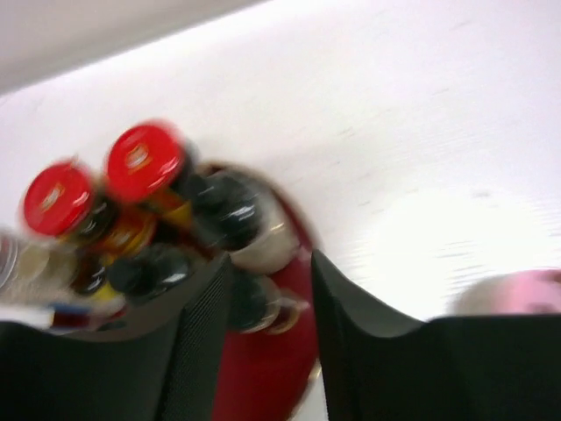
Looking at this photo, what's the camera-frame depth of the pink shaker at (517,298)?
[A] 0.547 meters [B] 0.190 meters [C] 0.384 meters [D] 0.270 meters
B
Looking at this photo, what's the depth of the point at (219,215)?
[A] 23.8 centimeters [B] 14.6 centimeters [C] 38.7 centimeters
A
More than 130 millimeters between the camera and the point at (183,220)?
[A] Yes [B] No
A
